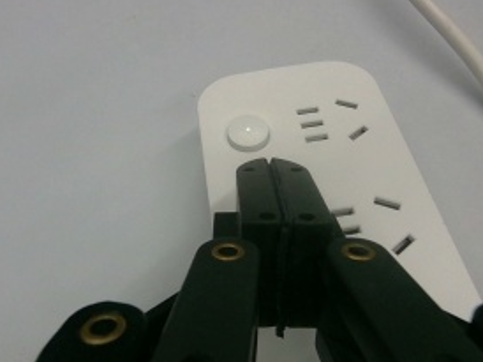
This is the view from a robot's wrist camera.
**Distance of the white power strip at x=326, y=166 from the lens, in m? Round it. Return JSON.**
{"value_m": 0.13}

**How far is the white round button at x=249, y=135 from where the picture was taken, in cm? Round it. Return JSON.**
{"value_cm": 13}

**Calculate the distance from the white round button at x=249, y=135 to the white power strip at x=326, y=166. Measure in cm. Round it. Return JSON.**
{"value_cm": 3}

